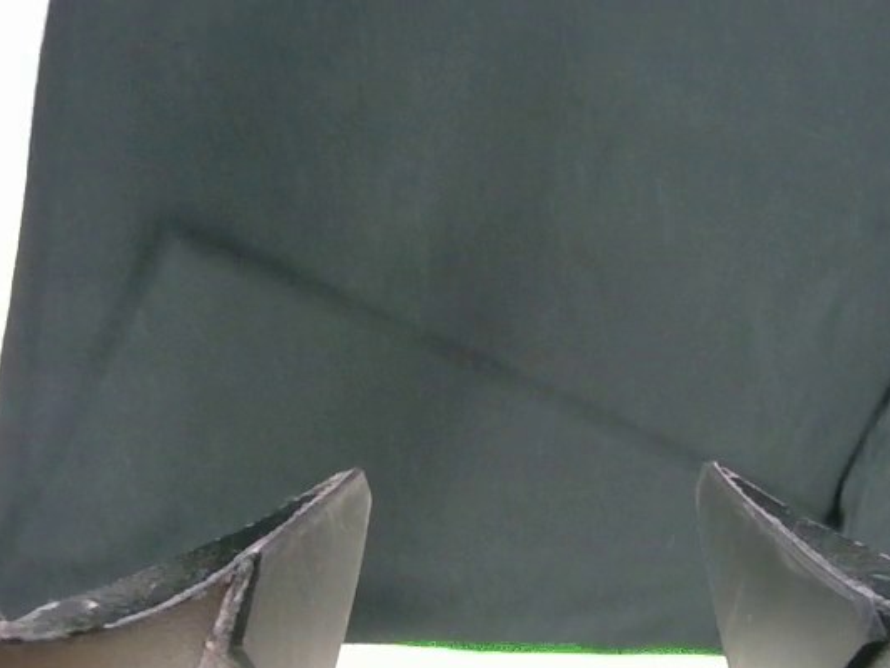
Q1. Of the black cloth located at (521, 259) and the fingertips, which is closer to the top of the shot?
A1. The black cloth located at (521, 259)

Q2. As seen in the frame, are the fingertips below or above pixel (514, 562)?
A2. Above

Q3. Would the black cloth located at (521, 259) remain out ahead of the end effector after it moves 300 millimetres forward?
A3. Nope

